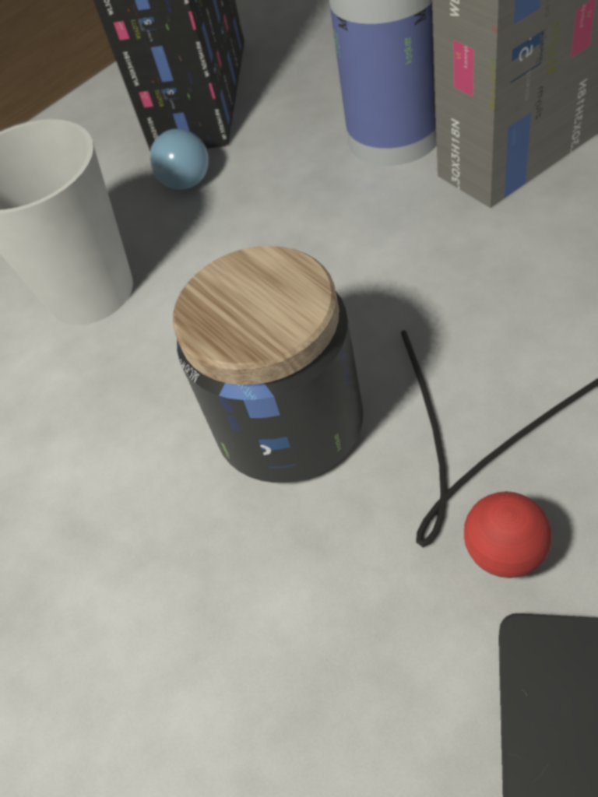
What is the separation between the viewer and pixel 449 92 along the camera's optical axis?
0.49 metres

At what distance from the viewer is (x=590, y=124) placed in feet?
1.76

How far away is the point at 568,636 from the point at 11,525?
29.5 centimetres

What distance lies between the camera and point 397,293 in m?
0.49

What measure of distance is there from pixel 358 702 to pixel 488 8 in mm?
361

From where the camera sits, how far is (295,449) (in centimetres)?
39.3

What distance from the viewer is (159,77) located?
0.57 meters

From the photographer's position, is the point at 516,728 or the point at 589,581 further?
the point at 589,581

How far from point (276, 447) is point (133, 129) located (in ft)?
1.25

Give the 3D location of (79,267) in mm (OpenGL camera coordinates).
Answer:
(-134, 80, -479)

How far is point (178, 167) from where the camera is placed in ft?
1.84

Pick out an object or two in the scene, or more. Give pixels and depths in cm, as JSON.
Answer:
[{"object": "ball", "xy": [508, 535], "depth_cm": 34.6}]

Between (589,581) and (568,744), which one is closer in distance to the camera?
(568,744)

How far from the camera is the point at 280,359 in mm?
345

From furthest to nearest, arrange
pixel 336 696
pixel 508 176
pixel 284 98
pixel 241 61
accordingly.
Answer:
pixel 241 61 → pixel 284 98 → pixel 508 176 → pixel 336 696

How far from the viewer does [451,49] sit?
1.524 feet

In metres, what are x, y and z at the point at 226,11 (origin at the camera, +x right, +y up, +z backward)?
(-0.059, 0.314, -0.636)

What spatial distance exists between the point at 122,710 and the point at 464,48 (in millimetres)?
401
